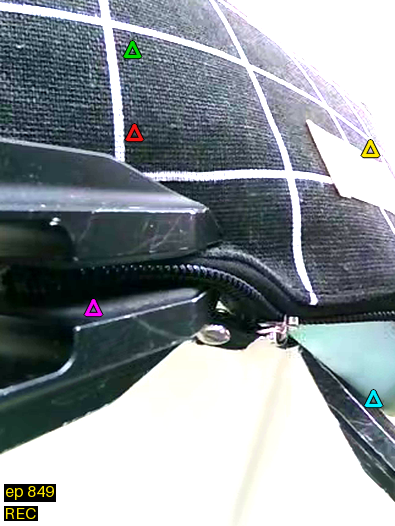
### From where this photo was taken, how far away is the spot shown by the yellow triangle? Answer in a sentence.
I'd say 6.9 inches.

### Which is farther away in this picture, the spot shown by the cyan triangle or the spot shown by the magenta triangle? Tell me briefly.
The spot shown by the cyan triangle.

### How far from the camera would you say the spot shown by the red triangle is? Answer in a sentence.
It's about 3.9 inches away.

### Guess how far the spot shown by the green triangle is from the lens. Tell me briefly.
Depth: 4.1 inches.

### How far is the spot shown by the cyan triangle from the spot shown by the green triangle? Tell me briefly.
About 4.9 inches.

